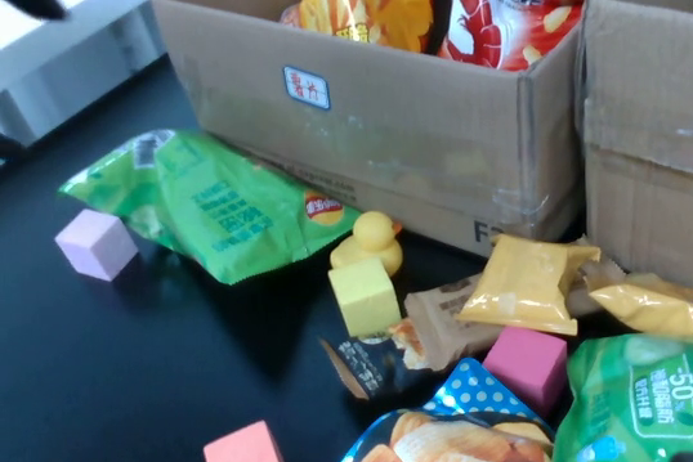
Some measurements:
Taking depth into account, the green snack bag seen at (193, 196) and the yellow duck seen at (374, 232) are 12.6 cm apart.
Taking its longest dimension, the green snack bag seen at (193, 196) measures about 16.3 cm.
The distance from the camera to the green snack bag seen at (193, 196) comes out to 54.0 cm.
